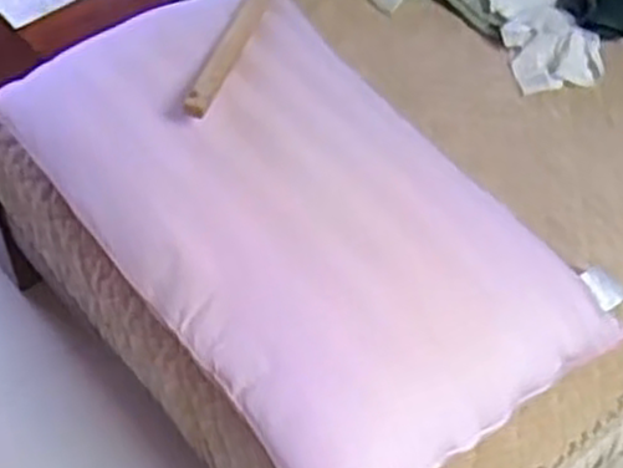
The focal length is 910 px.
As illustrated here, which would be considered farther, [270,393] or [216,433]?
[216,433]

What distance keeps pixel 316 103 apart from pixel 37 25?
0.490m

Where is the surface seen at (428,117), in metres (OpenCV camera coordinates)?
(0.155, -0.155, 1.238)

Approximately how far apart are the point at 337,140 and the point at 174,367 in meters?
0.316

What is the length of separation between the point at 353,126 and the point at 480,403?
1.123 feet

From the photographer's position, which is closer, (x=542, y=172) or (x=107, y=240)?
(x=107, y=240)

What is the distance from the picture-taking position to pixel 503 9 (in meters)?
1.291

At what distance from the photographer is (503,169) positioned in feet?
3.922

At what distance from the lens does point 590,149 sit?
48.49 inches

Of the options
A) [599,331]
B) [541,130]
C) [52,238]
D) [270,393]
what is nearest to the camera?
[270,393]

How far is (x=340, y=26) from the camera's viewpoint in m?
1.303

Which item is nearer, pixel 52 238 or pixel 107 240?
pixel 107 240

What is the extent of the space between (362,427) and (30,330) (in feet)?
2.604

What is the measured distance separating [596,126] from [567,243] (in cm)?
20.0

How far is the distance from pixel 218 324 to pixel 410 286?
0.196 m

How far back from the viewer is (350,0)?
4.301 ft

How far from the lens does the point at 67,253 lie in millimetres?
1109

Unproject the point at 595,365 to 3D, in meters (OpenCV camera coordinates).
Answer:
(0.315, 0.146, 1.049)

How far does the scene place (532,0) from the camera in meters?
1.284

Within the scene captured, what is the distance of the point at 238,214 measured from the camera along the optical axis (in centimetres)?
93.2

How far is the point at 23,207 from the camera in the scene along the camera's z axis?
1.150m

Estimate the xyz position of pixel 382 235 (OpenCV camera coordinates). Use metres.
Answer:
(0.073, 0.002, 0.953)

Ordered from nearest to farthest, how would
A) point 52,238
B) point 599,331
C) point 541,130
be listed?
point 599,331 < point 52,238 < point 541,130
